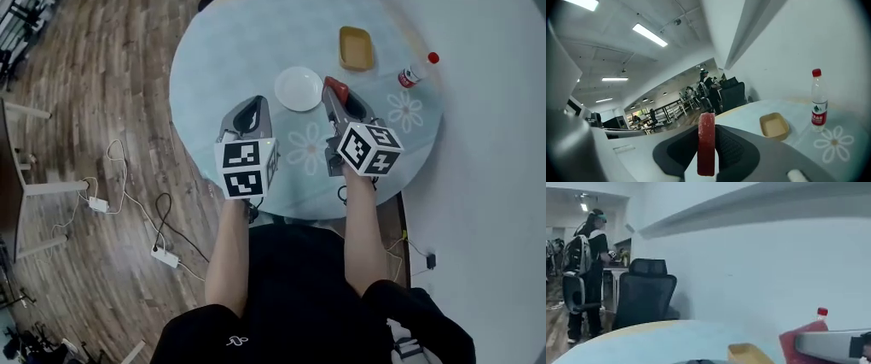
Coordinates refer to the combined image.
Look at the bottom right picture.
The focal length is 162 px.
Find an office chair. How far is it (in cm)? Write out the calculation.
Location: (643, 293)
Edge pixels: (619, 301), (669, 304)
Apparent size = √((669 - 619)² + (304 - 301)²) = 50 px
Physical size ≈ 45.9 cm
Depth = focal length × physical size / apparent size = 162 × 45.9 / 50 = 148.7 cm
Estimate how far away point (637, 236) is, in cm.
312.1
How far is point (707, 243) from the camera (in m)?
1.34
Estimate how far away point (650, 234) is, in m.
2.62
